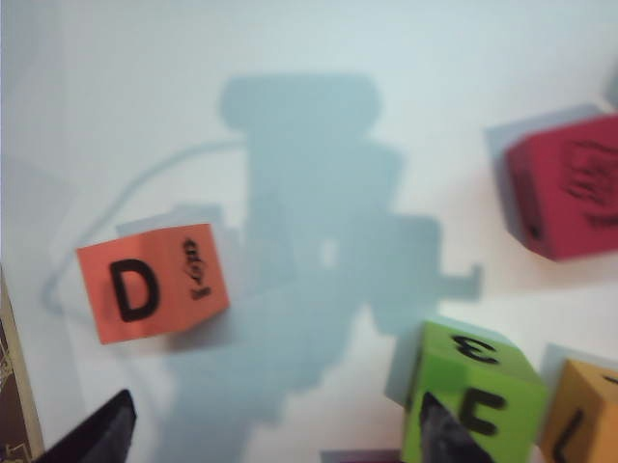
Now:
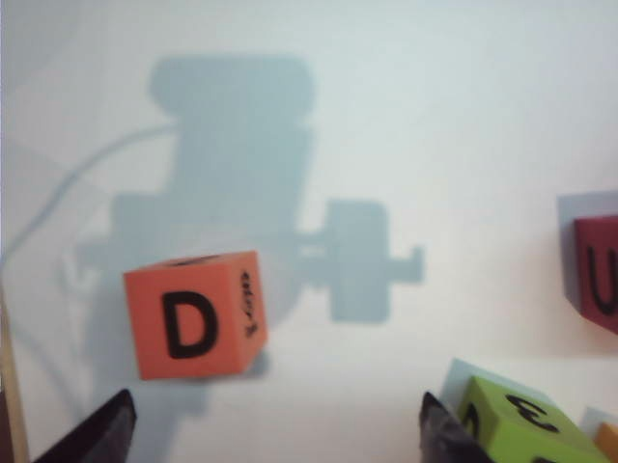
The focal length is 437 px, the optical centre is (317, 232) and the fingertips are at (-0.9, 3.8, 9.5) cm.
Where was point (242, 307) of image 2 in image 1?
[187, 272]
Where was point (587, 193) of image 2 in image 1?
[513, 122]
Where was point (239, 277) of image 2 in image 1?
[181, 244]
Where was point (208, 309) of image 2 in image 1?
[149, 275]
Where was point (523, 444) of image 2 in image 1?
[452, 376]
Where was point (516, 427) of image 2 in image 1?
[446, 361]
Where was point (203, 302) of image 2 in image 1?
[144, 268]
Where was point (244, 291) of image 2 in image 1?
[189, 258]
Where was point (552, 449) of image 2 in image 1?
[486, 380]
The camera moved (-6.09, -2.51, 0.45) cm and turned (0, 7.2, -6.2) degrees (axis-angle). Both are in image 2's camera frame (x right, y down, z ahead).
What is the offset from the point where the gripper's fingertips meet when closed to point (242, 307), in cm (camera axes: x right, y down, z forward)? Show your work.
In image 1: (187, 272)
Lens distortion: small
Corrected for the turn = (187, 272) rotated by (0, -7.2, 6.2) degrees = (121, 256)
Parallax in x = 121 - 242 = -121 px
Pixels from centre = 121 - 317 = -196 px
Depth = (focal length × move right - pixels from centre × move ahead) / parallax = (437 × (-6.09) - (-196) × 0.45) / (-121) = (-2661.33 - (-88.2)) / (-121) = -2573.13 / (-121) = 21.3 cm
Right of the camera = (x - centre x) × depth / focal length = (242 - 317) × 21.3 / 437 = -3.7 cm
Down from the camera = (y - centre y) × depth / focal length = (307 - 232) × 21.3 / 437 = 3.7 cm
Offset = (right, down, depth) - fingertips = (-3.7, 3.7, 21.3) - (-0.9, 3.8, 9.5) = (-2.8, -0.1, 11.8) cm
Between the fingers? no
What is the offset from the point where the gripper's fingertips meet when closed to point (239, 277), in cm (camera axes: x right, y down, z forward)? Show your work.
In image 1: (181, 244)
Lens distortion: small
Corrected for the turn = (181, 244) rotated by (0, -7.2, 6.2) degrees = (118, 226)
Parallax in x = 118 - 239 = -121 px
Pixels from centre = 118 - 317 = -199 px
Depth = (focal length × move right - pixels from centre × move ahead) / parallax = (437 × (-6.09) - (-199) × 0.45) / (-121) = (-2661.33 - (-89.55)) / (-121) = -2571.78 / (-121) = 21.3 cm
Right of the camera = (x - centre x) × depth / focal length = (239 - 317) × 21.3 / 437 = -3.8 cm
Down from the camera = (y - centre y) × depth / focal length = (277 - 232) × 21.3 / 437 = 2.2 cm
Offset = (right, down, depth) - fingertips = (-3.8, 2.2, 21.3) - (-0.9, 3.8, 9.5) = (-2.9, -1.6, 11.8) cm
Between the fingers? no
